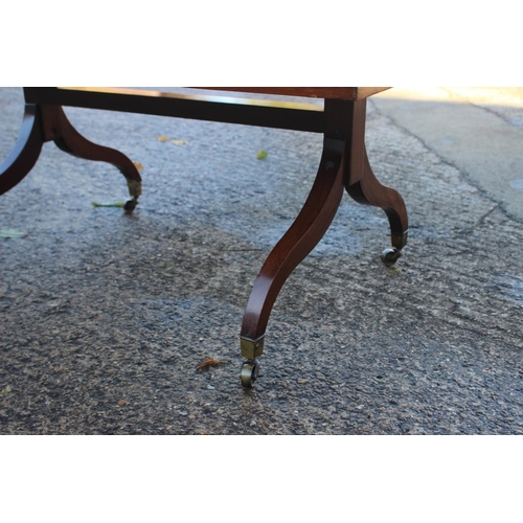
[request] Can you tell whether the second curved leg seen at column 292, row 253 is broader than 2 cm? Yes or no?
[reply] yes
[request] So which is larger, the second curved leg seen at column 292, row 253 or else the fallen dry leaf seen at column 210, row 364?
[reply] The second curved leg is larger.
